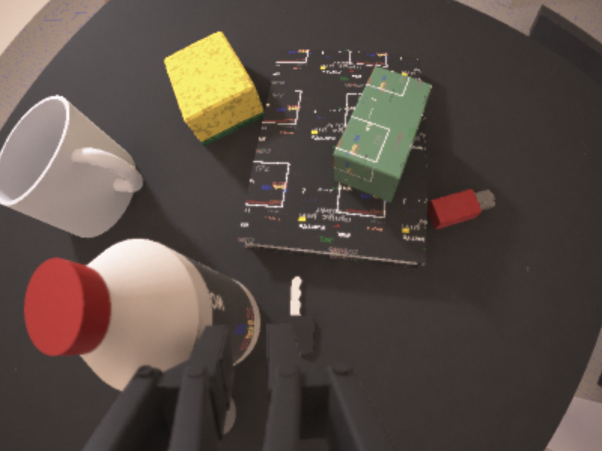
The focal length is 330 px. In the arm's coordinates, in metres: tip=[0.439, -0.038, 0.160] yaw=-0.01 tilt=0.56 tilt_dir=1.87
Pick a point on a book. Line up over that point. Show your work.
Book: pixel (304, 167)
Going straight down, the gripper lands at: (285, 340)
Error right in the picture ≈ 0.020 m
Error up in the picture ≈ 0.111 m
Picture right, in the arm's axes = (cos(yaw), sin(yaw)) = (cos(-0.01), sin(-0.01)) = (1.000, -0.010)
Picture up, in the arm's axes = (-sin(yaw), cos(yaw)) = (0.010, 1.000)
Move = error right × picture right + error up × picture up = 0.020 × (1.000, -0.010) + 0.111 × (0.010, 1.000) = (0.021, 0.111) m
Goal = tip + move = (0.439, -0.038) + (0.021, 0.111) = (0.460, 0.073) m
Distance to move = √(0.021² + 0.111²) = 0.113 m
Lined up already (within 0.02 m)? 0.113 ≥ 0.02, so no
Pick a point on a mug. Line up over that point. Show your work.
Mug: pixel (65, 181)
Going straight down, the gripper lands at: (285, 340)
Error right in the picture ≈ -0.133 m
Error up in the picture ≈ 0.103 m
Picture right, in the arm's axes = (cos(yaw), sin(yaw)) = (cos(-0.01), sin(-0.01)) = (1.000, -0.010)
Picture up, in the arm's axes = (-sin(yaw), cos(yaw)) = (0.010, 1.000)
Move = error right × picture right + error up × picture up = -0.133 × (1.000, -0.010) + 0.103 × (0.010, 1.000) = (-0.132, 0.104) m
Goal = tip + move = (0.439, -0.038) + (-0.132, 0.104) = (0.307, 0.066) m
Distance to move = √((-0.132)² + 0.104²) = 0.168 m
Lined up already (within 0.02 m)? 0.168 ≥ 0.02, so no
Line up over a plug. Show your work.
Plug: pixel (459, 208)
Going straight down, the gripper lands at: (285, 340)
Error right in the picture ≈ 0.120 m
Error up in the picture ≈ 0.075 m
Picture right, in the arm's axes = (cos(yaw), sin(yaw)) = (cos(-0.01), sin(-0.01)) = (1.000, -0.010)
Picture up, in the arm's axes = (-sin(yaw), cos(yaw)) = (0.010, 1.000)
Move = error right × picture right + error up × picture up = 0.120 × (1.000, -0.010) + 0.075 × (0.010, 1.000) = (0.121, 0.074) m
Goal = tip + move = (0.439, -0.038) + (0.121, 0.074) = (0.560, 0.036) m
Distance to move = √(0.121² + 0.074²) = 0.142 m
Lined up already (within 0.02 m)? 0.142 ≥ 0.02, so no
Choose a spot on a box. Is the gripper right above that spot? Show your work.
Box: pixel (381, 133)
Going straight down, the gripper lands at: (285, 340)
Error right in the picture ≈ 0.068 m
Error up in the picture ≈ 0.111 m
Picture right, in the arm's axes = (cos(yaw), sin(yaw)) = (cos(-0.01), sin(-0.01)) = (1.000, -0.010)
Picture up, in the arm's axes = (-sin(yaw), cos(yaw)) = (0.010, 1.000)
Move = error right × picture right + error up × picture up = 0.068 × (1.000, -0.010) + 0.111 × (0.010, 1.000) = (0.069, 0.110) m
Goal = tip + move = (0.439, -0.038) + (0.069, 0.110) = (0.508, 0.072) m
Distance to move = √(0.069² + 0.110²) = 0.130 m
Lined up (within 0.02 m)? 0.130 ≥ 0.02, so no
